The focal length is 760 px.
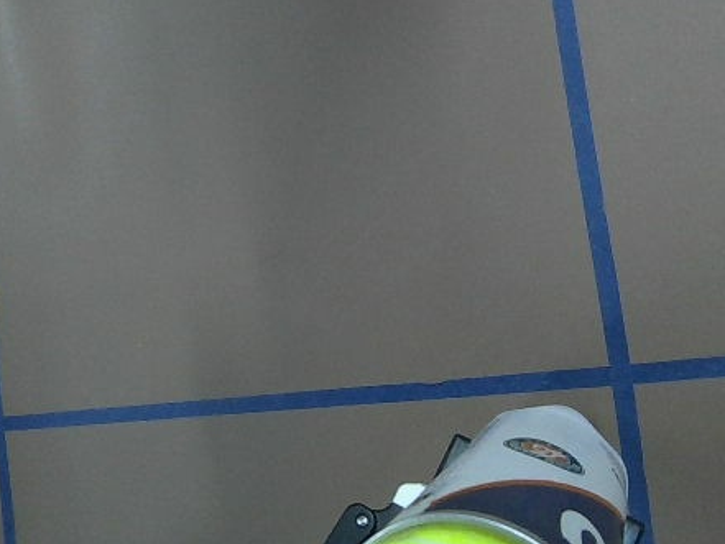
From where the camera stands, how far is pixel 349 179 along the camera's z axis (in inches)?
16.99

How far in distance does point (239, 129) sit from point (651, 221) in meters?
0.24

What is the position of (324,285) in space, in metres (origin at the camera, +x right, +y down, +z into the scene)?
(-0.022, 0.008, 0.436)

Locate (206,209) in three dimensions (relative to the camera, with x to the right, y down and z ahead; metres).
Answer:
(-0.095, -0.038, 0.460)

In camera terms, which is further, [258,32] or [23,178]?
[23,178]

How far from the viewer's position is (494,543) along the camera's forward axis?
0.510 ft

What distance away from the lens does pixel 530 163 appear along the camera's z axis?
1.315 ft

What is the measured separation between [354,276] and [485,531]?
0.28m

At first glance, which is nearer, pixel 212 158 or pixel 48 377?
pixel 212 158

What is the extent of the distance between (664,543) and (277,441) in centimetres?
21.3

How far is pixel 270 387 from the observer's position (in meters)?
0.45

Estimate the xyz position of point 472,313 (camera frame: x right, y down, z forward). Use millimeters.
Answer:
(59, 22, 410)

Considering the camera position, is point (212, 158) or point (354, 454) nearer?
point (354, 454)

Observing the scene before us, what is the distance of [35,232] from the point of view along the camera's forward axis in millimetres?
500

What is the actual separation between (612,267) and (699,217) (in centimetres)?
4.6

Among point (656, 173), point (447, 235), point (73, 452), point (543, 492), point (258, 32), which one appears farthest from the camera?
point (73, 452)

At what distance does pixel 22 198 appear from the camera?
503mm

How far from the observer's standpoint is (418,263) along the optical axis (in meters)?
0.42

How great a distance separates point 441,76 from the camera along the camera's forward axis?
41.5 centimetres

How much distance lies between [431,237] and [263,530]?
200mm

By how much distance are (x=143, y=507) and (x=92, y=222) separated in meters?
0.18

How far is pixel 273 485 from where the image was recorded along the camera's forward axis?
446 mm

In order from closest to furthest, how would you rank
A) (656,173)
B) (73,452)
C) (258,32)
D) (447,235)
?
1. (656,173)
2. (447,235)
3. (258,32)
4. (73,452)
